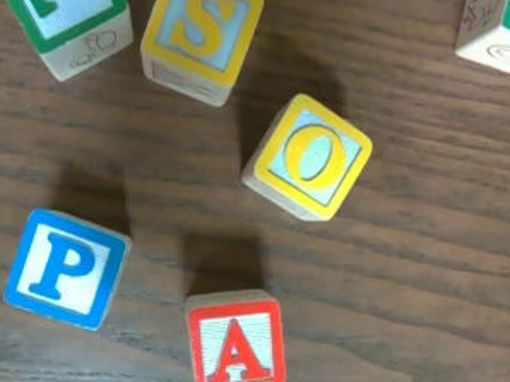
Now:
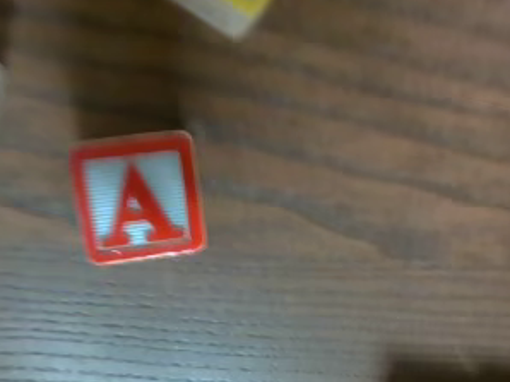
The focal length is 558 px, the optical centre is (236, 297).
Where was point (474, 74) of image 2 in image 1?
[486, 245]
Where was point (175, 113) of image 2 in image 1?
[258, 276]
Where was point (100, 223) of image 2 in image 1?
[208, 365]
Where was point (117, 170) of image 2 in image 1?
[223, 326]
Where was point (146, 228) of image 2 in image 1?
[242, 369]
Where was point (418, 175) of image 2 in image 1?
[444, 321]
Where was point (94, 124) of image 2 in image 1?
[194, 280]
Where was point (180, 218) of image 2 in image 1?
[268, 362]
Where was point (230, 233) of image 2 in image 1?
[295, 365]
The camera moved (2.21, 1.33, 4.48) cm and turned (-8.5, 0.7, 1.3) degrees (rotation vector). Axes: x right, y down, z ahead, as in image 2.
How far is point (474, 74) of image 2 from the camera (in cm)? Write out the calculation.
In image 1: (486, 245)
Lens distortion: small
With the camera's turn undone = (486, 245) rotated by (8.5, -0.7, -1.3) degrees = (482, 154)
Shift in y = 154 − 74 = 80 px
Pixels from centre = 154 − 297 = -143 px
Depth = (focal length × move down − pixels from centre × move ahead) / shift = (558 × 1.33 − (-143) × 4.48) / 80 = (742.14 − (-640.64)) / 80 = 1382.78 / 80 = 17.3 cm
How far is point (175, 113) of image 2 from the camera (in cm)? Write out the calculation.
In image 1: (258, 276)
Lens distortion: small
With the camera's turn undone = (258, 276) rotated by (8.5, -0.7, -1.3) degrees = (250, 192)
Shift in y = 192 − 113 = 79 px
Pixels from centre = 192 − 297 = -105 px
Depth = (focal length × move down − pixels from centre × move ahead) / shift = (558 × 1.33 − (-105) × 4.48) / 79 = (742.14 − (-470.4)) / 79 = 1212.54 / 79 = 15.3 cm
